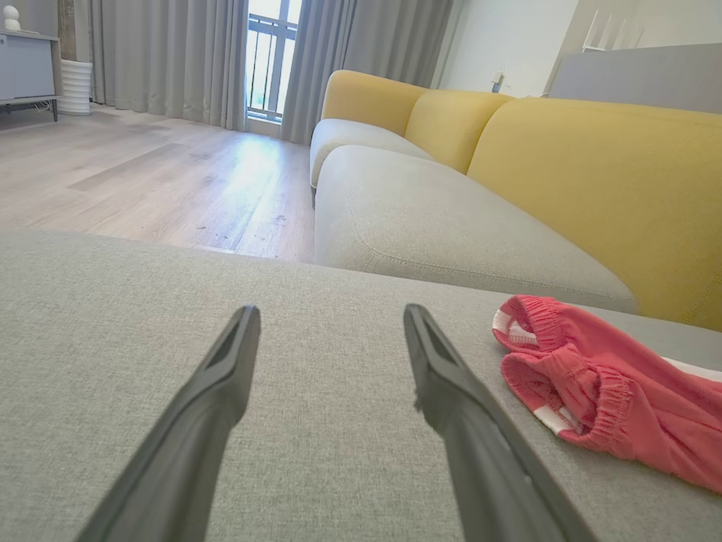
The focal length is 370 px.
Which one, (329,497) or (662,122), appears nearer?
(329,497)

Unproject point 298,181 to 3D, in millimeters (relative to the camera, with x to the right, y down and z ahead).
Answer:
(-378, -538, 2203)

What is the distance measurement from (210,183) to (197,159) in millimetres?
461

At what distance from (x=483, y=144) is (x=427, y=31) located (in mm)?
2287

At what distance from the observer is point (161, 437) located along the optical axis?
61 mm

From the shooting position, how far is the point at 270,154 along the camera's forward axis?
2701 millimetres

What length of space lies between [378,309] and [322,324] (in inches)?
2.56

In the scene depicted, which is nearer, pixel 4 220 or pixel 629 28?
pixel 4 220

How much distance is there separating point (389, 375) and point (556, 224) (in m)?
0.939

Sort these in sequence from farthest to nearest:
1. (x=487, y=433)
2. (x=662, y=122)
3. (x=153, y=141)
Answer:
(x=153, y=141) > (x=662, y=122) > (x=487, y=433)

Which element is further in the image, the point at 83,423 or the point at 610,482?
the point at 610,482

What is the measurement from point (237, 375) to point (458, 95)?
2.129 meters

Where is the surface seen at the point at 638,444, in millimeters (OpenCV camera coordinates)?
(162, 101, 218)

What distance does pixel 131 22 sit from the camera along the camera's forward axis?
287.8 cm

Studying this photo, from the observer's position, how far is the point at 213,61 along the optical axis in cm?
310.4

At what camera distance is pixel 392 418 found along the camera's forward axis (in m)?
0.214

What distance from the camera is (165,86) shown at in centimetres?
311.6

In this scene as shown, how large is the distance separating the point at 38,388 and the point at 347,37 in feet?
11.925

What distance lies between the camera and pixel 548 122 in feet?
3.827

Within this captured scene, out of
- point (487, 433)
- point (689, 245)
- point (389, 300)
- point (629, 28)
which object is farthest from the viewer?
point (629, 28)

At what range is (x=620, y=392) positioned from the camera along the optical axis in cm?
21.5

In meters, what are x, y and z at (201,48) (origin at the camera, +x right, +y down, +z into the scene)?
(-1.357, -1.895, 3.057)

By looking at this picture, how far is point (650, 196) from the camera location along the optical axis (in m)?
0.773
